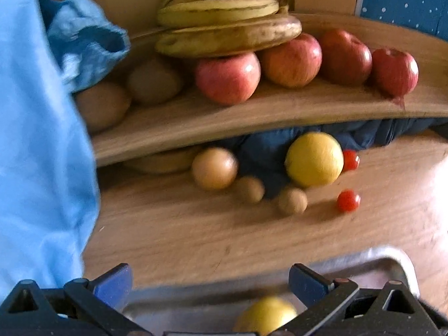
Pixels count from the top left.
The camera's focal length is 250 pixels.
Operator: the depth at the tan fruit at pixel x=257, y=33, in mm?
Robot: 158 millimeters.
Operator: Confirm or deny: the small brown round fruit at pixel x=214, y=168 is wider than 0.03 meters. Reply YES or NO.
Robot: YES.
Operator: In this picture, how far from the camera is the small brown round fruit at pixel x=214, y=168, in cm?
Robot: 24 centimeters.
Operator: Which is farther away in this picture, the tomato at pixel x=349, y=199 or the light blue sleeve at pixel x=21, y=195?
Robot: The tomato.
